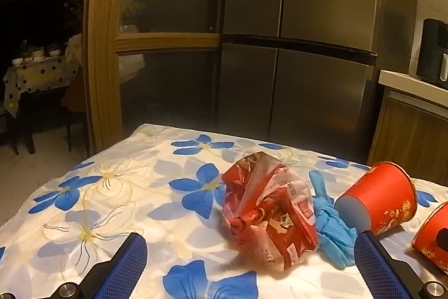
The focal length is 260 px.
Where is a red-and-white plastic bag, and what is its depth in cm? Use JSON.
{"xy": [269, 210], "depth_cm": 19.6}
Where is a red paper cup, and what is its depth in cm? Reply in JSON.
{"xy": [387, 193], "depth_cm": 23.5}
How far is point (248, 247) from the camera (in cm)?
19.1
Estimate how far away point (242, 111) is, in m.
1.12
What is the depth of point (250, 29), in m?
0.95
